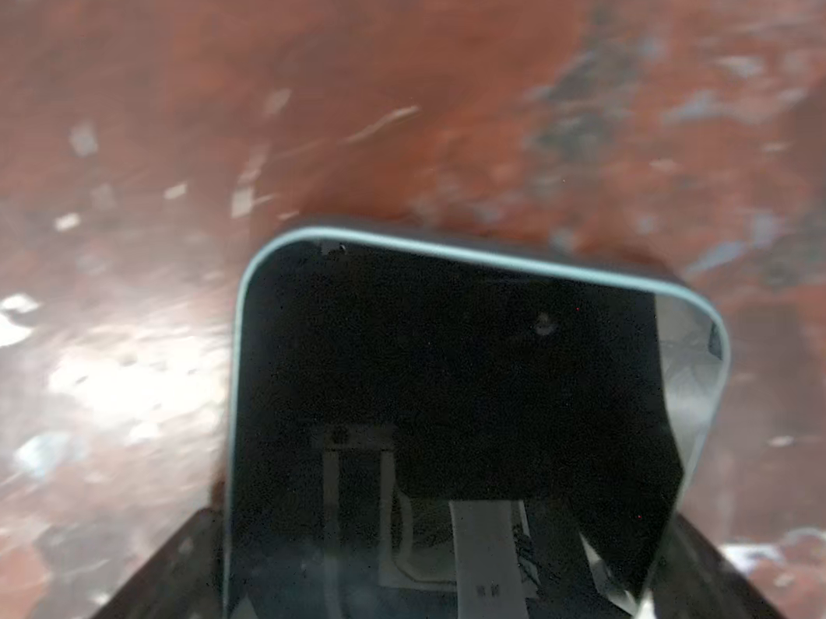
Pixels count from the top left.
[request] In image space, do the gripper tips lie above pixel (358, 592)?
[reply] yes
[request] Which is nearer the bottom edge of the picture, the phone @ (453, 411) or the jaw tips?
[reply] the jaw tips
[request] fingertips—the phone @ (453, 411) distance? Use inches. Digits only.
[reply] 1.0
